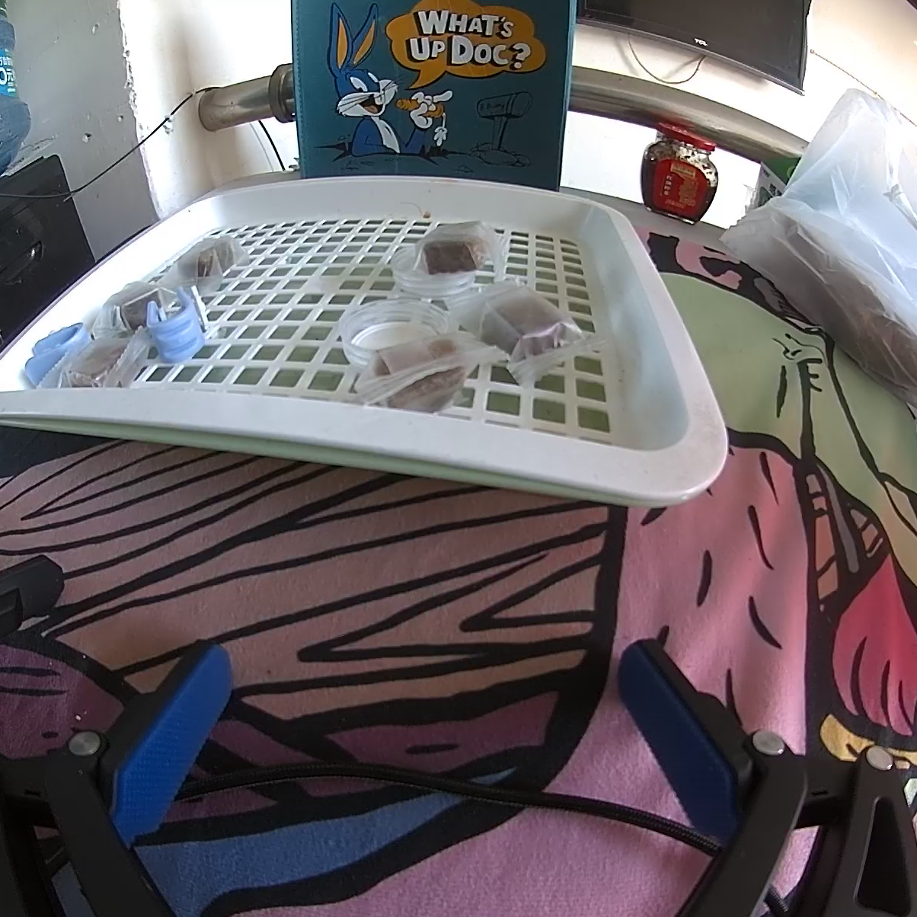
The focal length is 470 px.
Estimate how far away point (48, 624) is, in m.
0.113
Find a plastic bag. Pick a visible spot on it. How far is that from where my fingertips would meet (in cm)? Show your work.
Where the fingertips would meet: pixel (428, 636), depth ≈ 12.9 cm
Plastic bag: pixel (423, 377), depth ≈ 11.6 cm
Forward = object depth - fingertip depth = 11.6 - 12.9 = -1.3 cm
Right of the fingertips ≈ -0.1 cm
Down from the fingertips ≈ -7.0 cm
Distance = √(forward² + right² + down²) = √((-1.3)² + (-0.1)² + (-7.0)²) = 7.1 cm
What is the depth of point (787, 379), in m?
0.182
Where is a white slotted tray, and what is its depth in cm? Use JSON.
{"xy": [622, 425], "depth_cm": 14.5}
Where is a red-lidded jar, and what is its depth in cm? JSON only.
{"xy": [678, 167], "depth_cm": 30.7}
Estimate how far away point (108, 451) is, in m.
0.158
